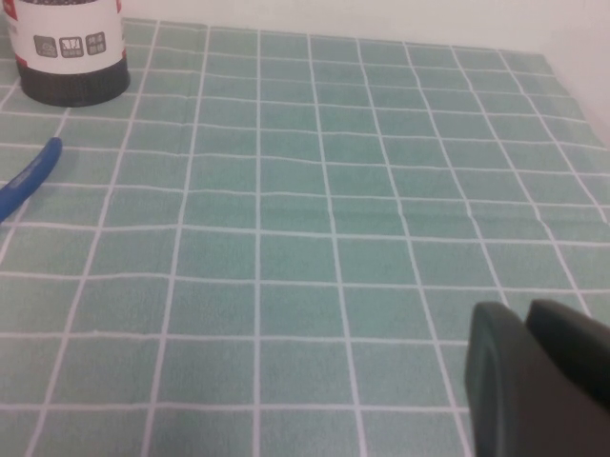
What is the distance between the camera and pixel (15, 219) (meters)? Format: JSON Answer: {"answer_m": 0.329}
Work out how far pixel (316, 238) is from pixel (360, 347). [meters] Format: JSON Answer: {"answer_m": 0.081}
Not the pixel distance, the real one: how far is pixel (444, 378) from pixel (443, 88) (meters)? Format: JSON Answer: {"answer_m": 0.311}
Find the distance between pixel (320, 190) and the camera. [meters] Format: JSON Answer: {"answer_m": 0.382}
What depth would a depth sensor at the camera report for pixel (338, 54) (meters)? Format: JSON Answer: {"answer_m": 0.539}
